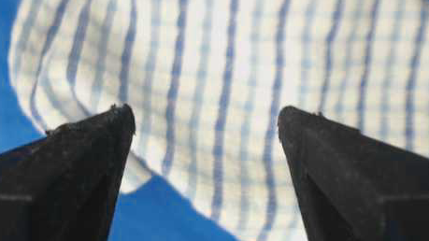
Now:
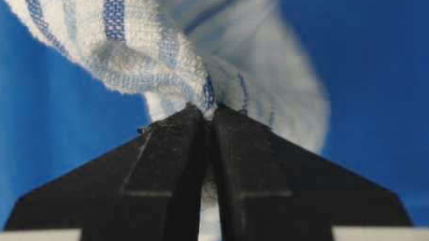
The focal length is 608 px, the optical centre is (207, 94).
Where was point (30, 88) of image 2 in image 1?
out of view
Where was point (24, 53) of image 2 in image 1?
out of view
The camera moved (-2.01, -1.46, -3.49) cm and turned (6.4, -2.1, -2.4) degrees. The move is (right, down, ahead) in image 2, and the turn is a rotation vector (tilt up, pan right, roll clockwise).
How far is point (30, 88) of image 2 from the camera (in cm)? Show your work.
Match in image 1: out of view, so can't triangulate
Depth by eye ≈ 35.6 cm
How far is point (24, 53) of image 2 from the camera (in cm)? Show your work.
Match in image 1: out of view, so can't triangulate
Depth by eye ≈ 35.8 cm
